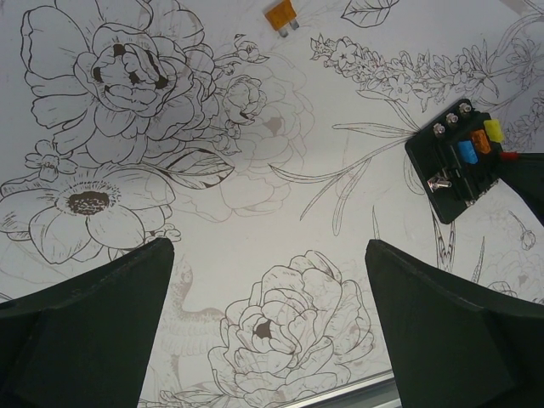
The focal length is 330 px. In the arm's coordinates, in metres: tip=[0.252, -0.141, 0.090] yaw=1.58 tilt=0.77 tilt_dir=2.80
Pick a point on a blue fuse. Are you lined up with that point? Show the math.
Blue fuse: pixel (465, 146)
Going straight down, the gripper lands at: (224, 211)
Offset right in the picture ≈ 0.185 m
Offset up in the picture ≈ 0.045 m
Picture right, in the arm's axes = (cos(yaw), sin(yaw)) = (cos(1.58), sin(1.58)) = (-0.009, 1.000)
Picture up, in the arm's axes = (-sin(yaw), cos(yaw)) = (-1.000, -0.009)
Move = offset right × picture right + offset up × picture up = 0.185 × (-0.009, 1.000) + 0.045 × (-1.000, -0.009) = (-0.047, 0.185) m
Target = tip + move = (0.252, -0.141) + (-0.047, 0.185) = (0.205, 0.044) m
Length of the move = √((-0.047)² + 0.185²) = 0.191 m
Lined up (within 0.02 m)? 0.191 ≥ 0.02, so no
